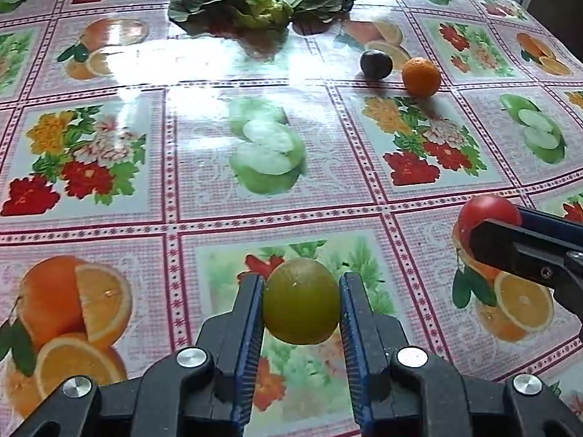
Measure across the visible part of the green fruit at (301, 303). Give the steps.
True span ≈ 2.8 cm
Edges: (301, 257), (301, 345)
Span in pixels = 345 − 257 = 88 px
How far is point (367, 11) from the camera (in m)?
0.380
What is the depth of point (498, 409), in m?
0.064
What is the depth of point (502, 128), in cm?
30.6
